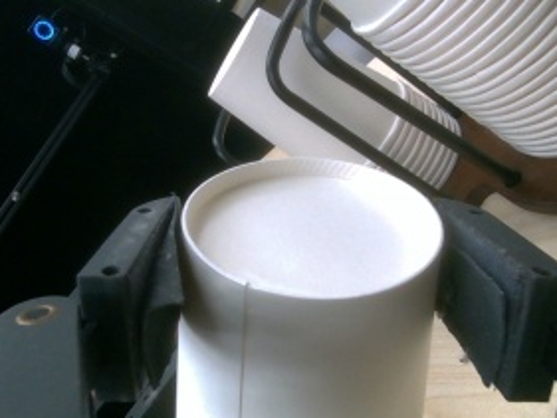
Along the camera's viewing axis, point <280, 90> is 193 millimeters out.
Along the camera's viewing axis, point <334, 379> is 78 millimeters out.
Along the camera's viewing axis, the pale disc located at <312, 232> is 89 millimeters out.
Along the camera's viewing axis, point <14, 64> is 1249 millimeters out.
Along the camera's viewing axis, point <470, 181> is 222 millimeters out.
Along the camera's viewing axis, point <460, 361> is 194 millimeters out.
